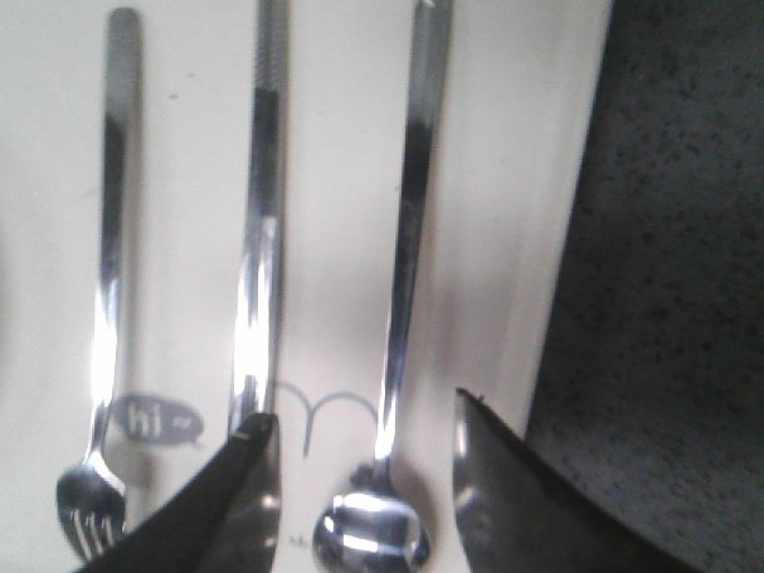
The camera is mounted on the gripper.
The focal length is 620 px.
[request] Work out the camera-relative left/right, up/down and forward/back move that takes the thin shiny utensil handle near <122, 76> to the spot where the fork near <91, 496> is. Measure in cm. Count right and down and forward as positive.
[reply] [-1.3, 12.5, 0.8]
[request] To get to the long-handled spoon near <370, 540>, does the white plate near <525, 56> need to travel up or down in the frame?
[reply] down
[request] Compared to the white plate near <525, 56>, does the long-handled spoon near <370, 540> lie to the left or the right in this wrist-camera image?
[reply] left
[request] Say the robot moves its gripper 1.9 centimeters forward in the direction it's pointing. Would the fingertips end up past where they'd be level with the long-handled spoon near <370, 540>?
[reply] No.
